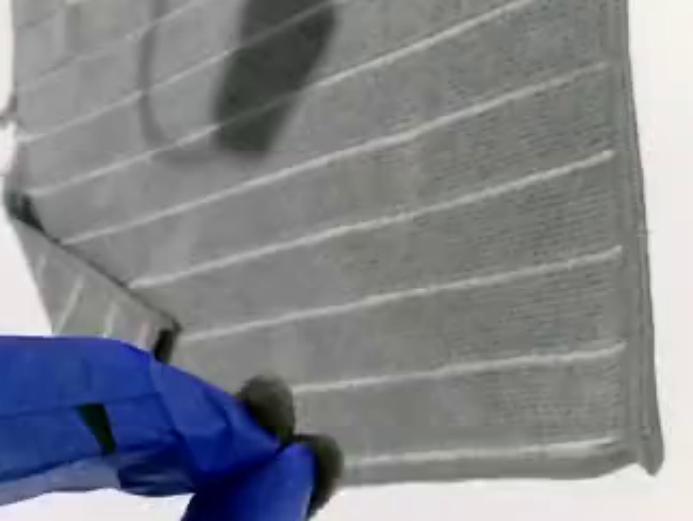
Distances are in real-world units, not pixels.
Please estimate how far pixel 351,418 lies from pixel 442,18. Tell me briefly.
Around 12.5 cm.
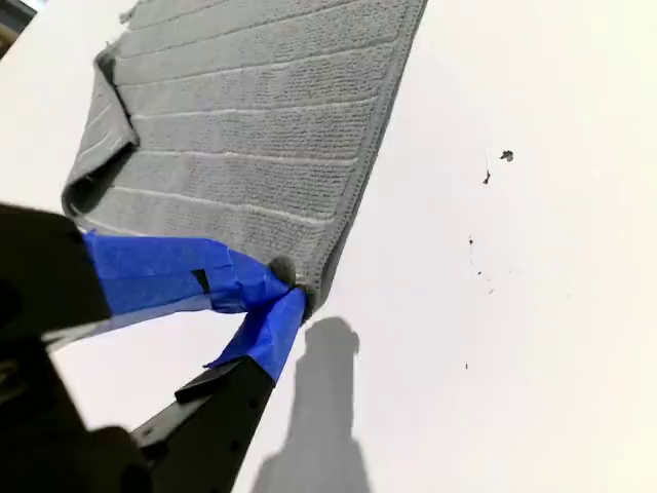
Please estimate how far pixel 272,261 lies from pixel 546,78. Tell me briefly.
Around 11.2 cm.
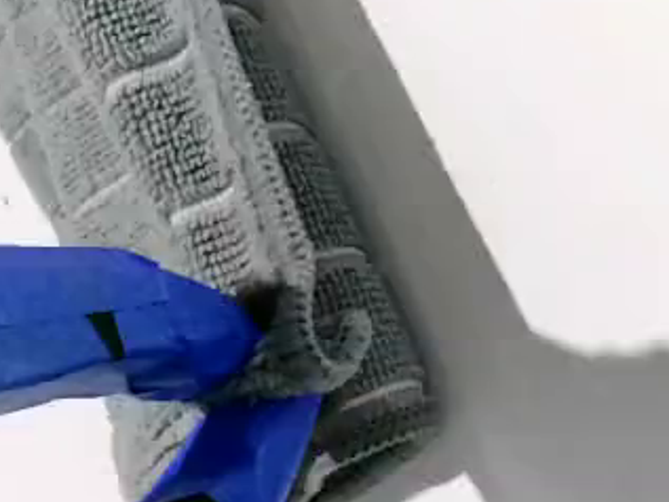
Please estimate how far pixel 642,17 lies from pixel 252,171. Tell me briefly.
Around 5.8 cm.
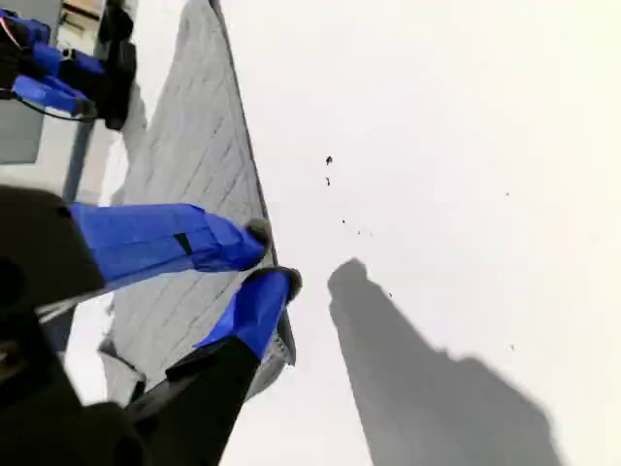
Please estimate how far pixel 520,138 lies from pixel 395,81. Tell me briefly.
Around 5.0 cm.
